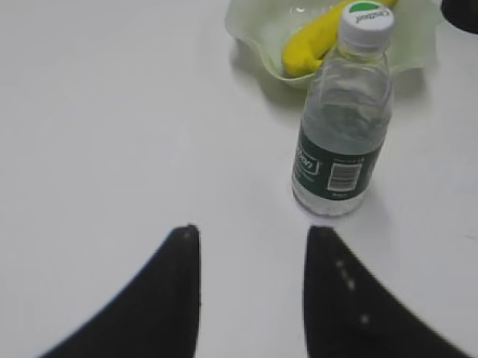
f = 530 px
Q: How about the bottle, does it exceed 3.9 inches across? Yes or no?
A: No
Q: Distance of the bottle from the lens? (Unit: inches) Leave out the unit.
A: 13.3
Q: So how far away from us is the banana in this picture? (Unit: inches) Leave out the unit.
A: 19.0
